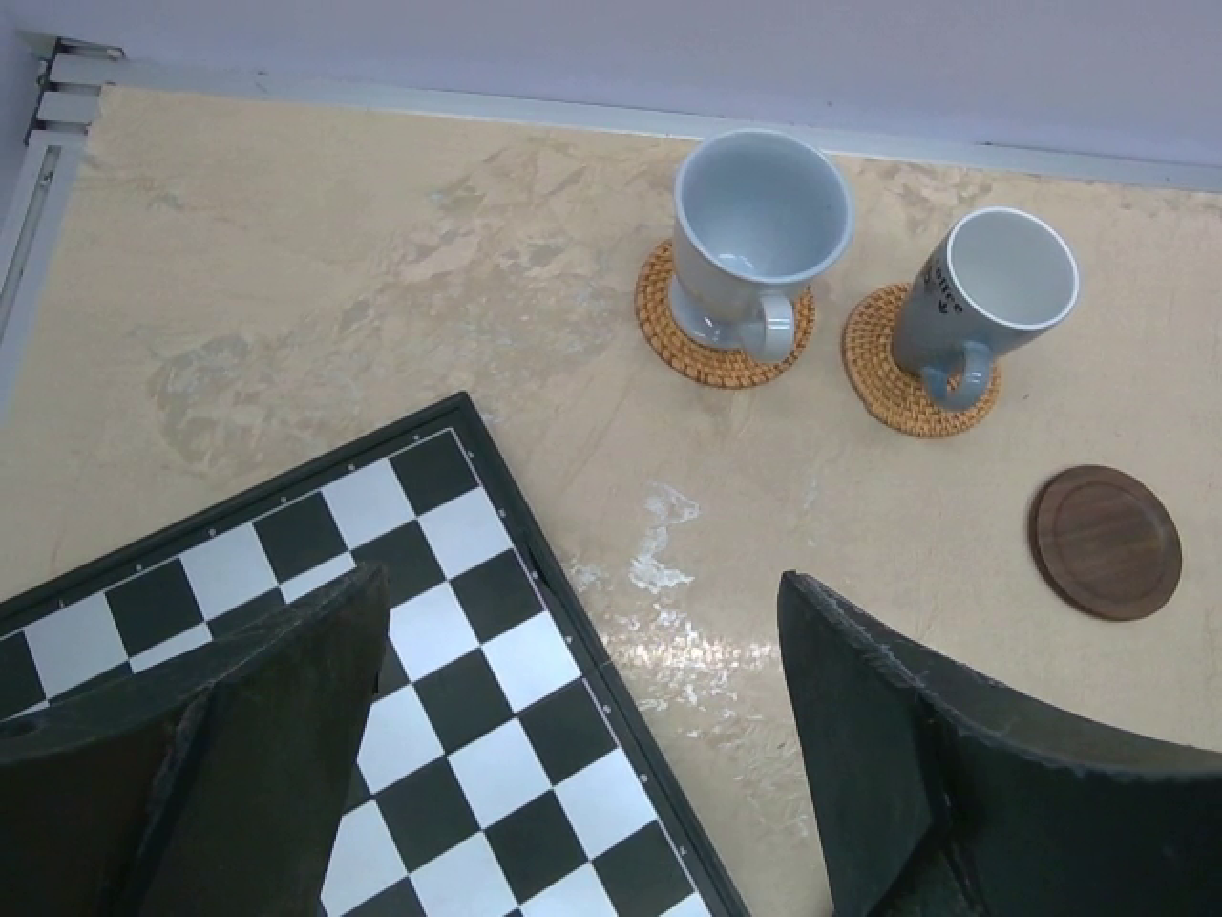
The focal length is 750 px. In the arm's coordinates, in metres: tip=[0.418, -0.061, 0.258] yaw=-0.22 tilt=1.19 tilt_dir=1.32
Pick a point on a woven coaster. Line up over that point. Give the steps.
Woven coaster: pixel (715, 367)
Where the gripper would land: (563, 671)
Gap right in the picture ≈ 0.082 m
Gap up in the picture ≈ 0.170 m
Picture right, in the arm's axes = (cos(yaw), sin(yaw)) = (cos(-0.22), sin(-0.22)) = (0.976, -0.218)
Picture up, in the arm's axes = (-sin(yaw), cos(yaw)) = (0.218, 0.976)
Move = gap right · picture right + gap up · picture up = 0.082 · (0.976, -0.218) + 0.170 · (0.218, 0.976) = (0.117, 0.148) m
Goal = tip + move = (0.418, -0.061) + (0.117, 0.148) = (0.535, 0.087) m
Length of the move = √(0.117² + 0.148²) = 0.189 m
Lined up before moving (within 0.02 m)? 0.189 ≥ 0.02, so no
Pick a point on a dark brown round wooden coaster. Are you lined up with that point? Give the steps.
Dark brown round wooden coaster: pixel (1104, 539)
Where the gripper would land: (563, 671)
Gap right in the picture ≈ 0.305 m
Gap up in the picture ≈ 0.075 m
Picture right, in the arm's axes = (cos(yaw), sin(yaw)) = (cos(-0.22), sin(-0.22)) = (0.976, -0.218)
Picture up, in the arm's axes = (-sin(yaw), cos(yaw)) = (0.218, 0.976)
Move = gap right · picture right + gap up · picture up = 0.305 · (0.976, -0.218) + 0.075 · (0.218, 0.976) = (0.314, 0.007) m
Goal = tip + move = (0.418, -0.061) + (0.314, 0.007) = (0.732, -0.054) m
Length of the move = √(0.314² + 0.007²) = 0.314 m
Lined up (within 0.02 m)? 0.314 ≥ 0.02, so no
